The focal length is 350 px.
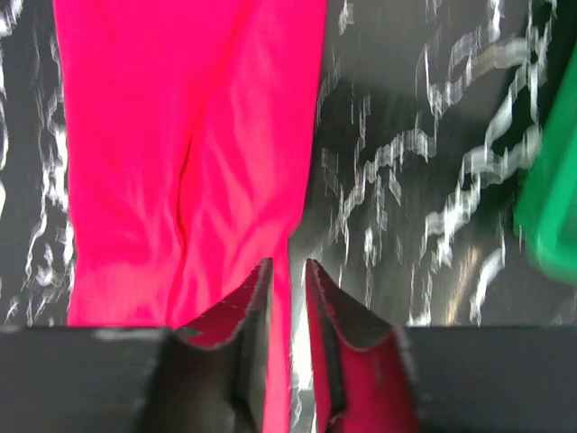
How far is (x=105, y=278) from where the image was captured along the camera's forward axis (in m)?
0.29

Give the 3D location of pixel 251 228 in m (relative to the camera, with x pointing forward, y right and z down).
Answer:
(0.269, -0.031, 0.006)

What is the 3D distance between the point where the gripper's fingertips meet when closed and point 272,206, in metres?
0.12

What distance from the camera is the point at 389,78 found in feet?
0.82

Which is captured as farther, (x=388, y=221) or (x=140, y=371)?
(x=388, y=221)

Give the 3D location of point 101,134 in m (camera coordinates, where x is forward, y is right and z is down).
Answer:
(0.268, -0.146, -0.066)

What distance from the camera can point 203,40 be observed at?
249mm

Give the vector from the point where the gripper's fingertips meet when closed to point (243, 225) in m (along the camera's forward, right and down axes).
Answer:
(0.120, -0.035, -0.016)

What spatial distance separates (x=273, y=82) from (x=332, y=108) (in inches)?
1.82

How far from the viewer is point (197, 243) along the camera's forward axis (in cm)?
27.5

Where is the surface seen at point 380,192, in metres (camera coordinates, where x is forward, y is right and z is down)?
(0.264, 0.066, -0.021)

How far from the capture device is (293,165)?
0.26 meters

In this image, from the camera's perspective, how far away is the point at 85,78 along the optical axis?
26.6cm

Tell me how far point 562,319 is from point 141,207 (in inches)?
13.16

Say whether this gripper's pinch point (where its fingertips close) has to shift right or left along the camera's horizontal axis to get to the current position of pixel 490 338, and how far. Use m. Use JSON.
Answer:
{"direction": "right", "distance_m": 0.021}

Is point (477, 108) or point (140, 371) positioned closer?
point (140, 371)

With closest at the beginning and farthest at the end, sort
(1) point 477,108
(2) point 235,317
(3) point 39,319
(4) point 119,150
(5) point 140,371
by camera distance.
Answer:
(5) point 140,371 < (2) point 235,317 < (1) point 477,108 < (4) point 119,150 < (3) point 39,319

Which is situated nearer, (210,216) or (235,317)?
(235,317)

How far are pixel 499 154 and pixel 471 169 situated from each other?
0.81 inches

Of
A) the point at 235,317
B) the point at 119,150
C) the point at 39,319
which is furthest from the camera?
the point at 39,319

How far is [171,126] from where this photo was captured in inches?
10.29

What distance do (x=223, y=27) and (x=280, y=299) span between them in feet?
0.68

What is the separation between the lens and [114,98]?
0.27m

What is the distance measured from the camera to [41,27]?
0.897 ft

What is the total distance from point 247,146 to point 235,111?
0.03m

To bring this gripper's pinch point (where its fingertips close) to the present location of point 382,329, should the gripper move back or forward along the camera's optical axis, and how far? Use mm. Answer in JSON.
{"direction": "back", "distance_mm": 67}

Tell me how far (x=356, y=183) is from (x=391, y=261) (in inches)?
2.59
